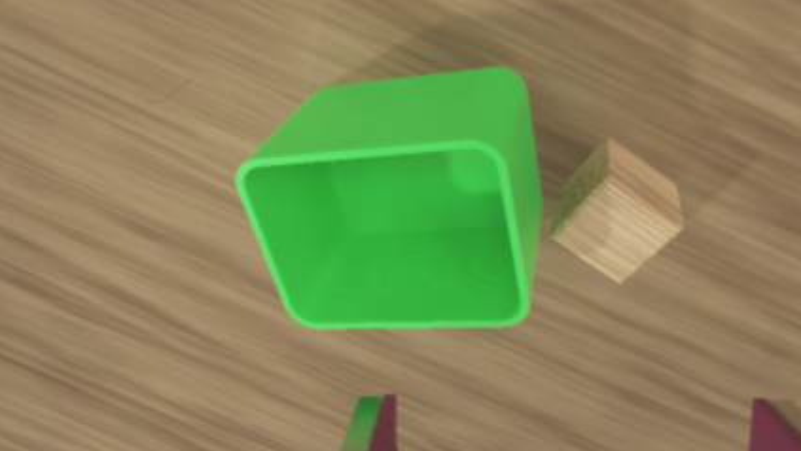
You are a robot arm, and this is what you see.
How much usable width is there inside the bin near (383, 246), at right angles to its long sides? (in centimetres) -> 5.6 cm
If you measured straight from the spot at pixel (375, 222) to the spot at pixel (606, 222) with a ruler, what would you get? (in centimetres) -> 9.0 cm
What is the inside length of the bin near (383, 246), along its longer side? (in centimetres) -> 7.3 cm
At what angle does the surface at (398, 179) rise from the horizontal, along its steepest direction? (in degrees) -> 0 deg
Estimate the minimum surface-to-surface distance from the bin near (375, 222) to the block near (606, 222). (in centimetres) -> 0.5 cm
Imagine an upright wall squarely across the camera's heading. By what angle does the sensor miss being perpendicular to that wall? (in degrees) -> 37 deg
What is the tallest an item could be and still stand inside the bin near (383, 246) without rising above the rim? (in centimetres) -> 5.1 cm
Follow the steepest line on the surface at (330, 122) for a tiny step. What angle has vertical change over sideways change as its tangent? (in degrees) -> 90 deg
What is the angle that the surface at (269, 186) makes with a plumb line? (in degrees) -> 0 deg
